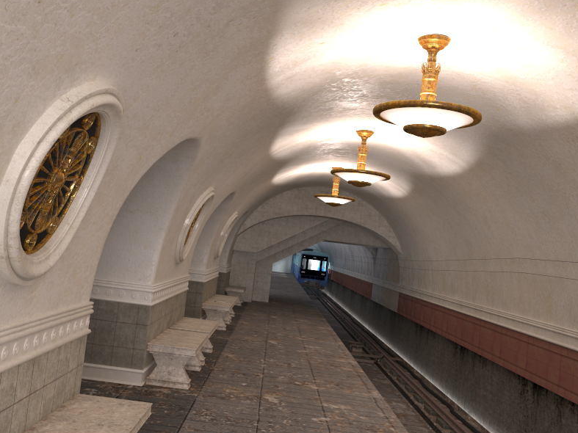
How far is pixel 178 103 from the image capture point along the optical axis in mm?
5077

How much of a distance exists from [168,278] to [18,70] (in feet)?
21.6

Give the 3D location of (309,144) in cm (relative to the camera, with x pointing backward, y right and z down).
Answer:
(-1212, 38, -133)

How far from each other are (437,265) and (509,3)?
11663mm

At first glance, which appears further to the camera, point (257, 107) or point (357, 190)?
point (357, 190)

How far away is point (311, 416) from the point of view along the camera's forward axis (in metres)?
7.45

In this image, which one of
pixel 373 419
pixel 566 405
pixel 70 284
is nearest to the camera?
pixel 70 284

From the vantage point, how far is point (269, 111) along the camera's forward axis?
313 inches

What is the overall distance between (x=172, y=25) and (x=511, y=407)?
966cm

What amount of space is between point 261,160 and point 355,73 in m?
4.25

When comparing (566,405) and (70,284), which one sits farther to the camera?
(566,405)

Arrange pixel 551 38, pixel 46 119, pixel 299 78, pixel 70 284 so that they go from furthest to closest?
1. pixel 299 78
2. pixel 551 38
3. pixel 70 284
4. pixel 46 119

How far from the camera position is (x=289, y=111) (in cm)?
853

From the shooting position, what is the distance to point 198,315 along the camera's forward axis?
13856 millimetres

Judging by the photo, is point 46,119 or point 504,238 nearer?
point 46,119

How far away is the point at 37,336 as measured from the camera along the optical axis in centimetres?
407

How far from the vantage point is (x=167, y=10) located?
3.55 metres

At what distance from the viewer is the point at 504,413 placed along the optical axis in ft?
37.7

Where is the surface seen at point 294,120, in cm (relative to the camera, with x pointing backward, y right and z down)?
(-930, 8, -137)

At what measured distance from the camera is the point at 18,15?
2.43 m

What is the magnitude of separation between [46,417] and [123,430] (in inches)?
21.8

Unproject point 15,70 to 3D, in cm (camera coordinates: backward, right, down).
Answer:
(-265, -114, -61)

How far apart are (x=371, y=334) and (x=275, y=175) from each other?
42.6 feet
